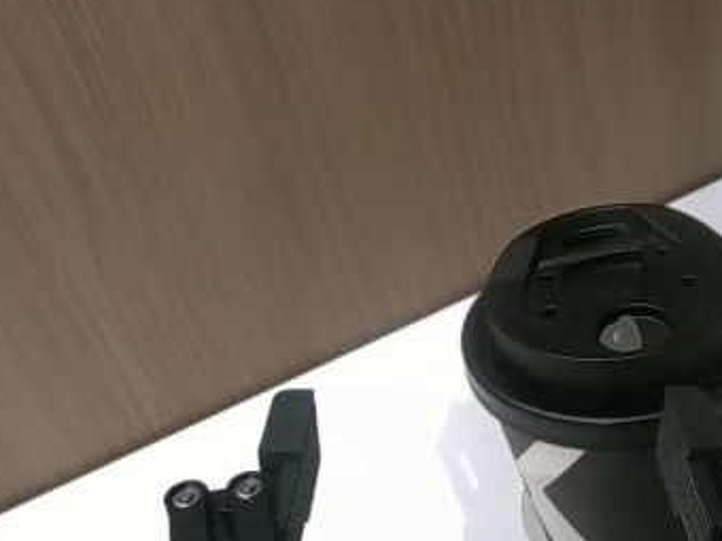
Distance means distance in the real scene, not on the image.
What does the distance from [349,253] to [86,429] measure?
0.438 ft

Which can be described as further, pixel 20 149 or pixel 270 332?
pixel 270 332

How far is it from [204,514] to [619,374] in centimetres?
8.7

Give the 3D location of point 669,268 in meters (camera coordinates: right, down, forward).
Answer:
(0.072, 0.000, 0.190)

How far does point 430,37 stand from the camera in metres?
0.330

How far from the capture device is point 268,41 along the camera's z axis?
313 mm

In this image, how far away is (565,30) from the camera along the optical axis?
0.346m

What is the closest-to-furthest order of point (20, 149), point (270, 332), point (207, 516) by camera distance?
point (207, 516)
point (20, 149)
point (270, 332)

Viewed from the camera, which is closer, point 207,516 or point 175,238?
point 207,516

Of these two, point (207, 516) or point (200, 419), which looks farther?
point (200, 419)

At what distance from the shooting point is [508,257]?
215mm

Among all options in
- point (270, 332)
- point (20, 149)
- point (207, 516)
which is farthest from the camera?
point (270, 332)

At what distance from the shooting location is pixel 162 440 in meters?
0.390

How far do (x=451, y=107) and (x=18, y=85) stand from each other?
6.34 inches

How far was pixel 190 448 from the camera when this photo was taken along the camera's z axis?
381mm

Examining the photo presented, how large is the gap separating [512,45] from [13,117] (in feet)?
0.623

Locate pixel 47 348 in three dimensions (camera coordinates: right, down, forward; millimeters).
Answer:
(-123, 31, 351)

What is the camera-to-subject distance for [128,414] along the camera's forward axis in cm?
37.7

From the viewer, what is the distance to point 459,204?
1.223 ft

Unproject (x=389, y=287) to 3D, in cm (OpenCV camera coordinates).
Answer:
(1.4, 0.7, 38.3)

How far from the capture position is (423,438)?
0.341 m

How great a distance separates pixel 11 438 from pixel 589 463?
0.863ft

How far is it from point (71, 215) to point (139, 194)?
0.083ft
